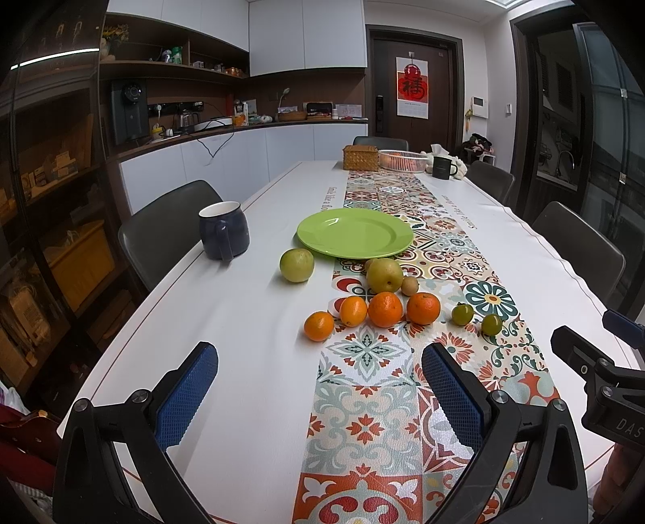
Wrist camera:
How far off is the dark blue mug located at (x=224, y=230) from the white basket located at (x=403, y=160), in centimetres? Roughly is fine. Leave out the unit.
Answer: 93
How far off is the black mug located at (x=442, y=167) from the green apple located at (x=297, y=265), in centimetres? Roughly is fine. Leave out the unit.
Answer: 94
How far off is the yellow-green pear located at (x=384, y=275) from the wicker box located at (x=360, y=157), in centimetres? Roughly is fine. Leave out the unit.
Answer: 86
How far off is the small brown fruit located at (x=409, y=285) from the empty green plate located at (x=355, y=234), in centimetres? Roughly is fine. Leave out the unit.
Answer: 19
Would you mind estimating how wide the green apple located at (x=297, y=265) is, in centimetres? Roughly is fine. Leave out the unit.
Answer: 5
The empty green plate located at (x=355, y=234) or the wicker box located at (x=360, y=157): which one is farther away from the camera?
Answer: wicker box
